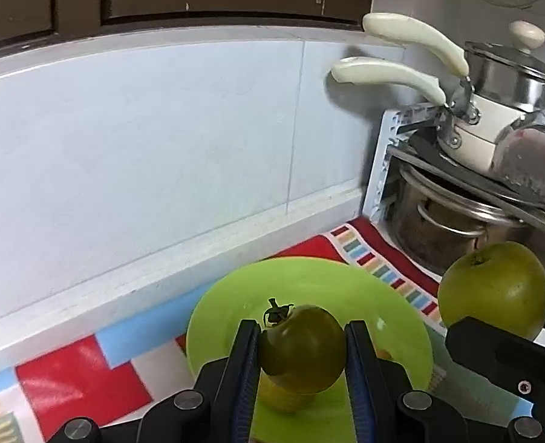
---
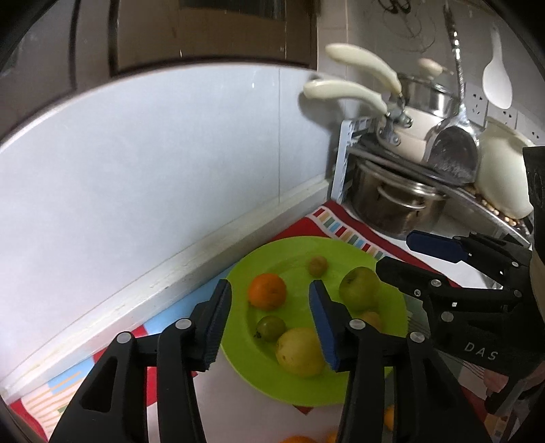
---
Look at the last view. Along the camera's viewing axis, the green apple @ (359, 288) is 201 millimeters out.
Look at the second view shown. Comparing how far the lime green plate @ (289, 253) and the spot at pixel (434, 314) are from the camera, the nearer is the spot at pixel (434, 314).
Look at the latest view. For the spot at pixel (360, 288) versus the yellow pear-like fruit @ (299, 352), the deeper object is the spot at pixel (360, 288).
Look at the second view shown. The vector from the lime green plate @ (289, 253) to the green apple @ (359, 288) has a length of 110 millimeters.
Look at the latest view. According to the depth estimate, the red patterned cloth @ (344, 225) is 338 millimeters from the camera.
